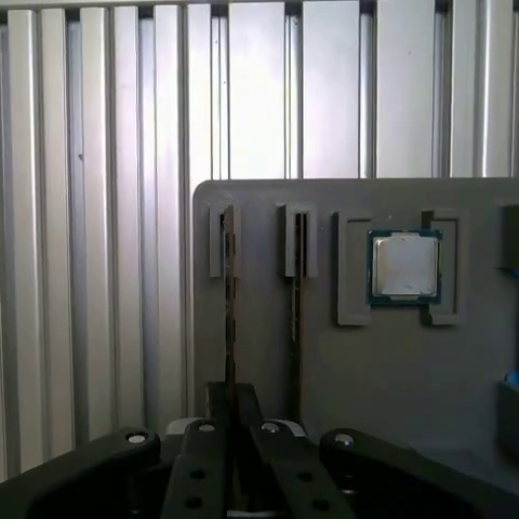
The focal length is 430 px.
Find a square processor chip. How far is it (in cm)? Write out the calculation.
Location: (403, 276)
Edges: (404, 230), (404, 304)
Size in the image = 304 - 230 = 74 px
Physical size ≈ 3.7 cm
Distance from the camera = focal length · physical size / size in the image = 430 · 3.7 / 74 = 21.5 cm
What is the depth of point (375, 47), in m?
0.225
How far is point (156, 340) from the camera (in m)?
0.236
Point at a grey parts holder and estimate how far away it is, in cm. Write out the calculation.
Location: (410, 375)
Edges: (195, 340), (517, 340)
Size in the image = 517 - 195 = 322 px
Physical size ≈ 16.9 cm
Distance from the camera = focal length · physical size / size in the image = 430 · 16.9 / 322 = 22.6 cm
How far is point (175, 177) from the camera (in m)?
0.231
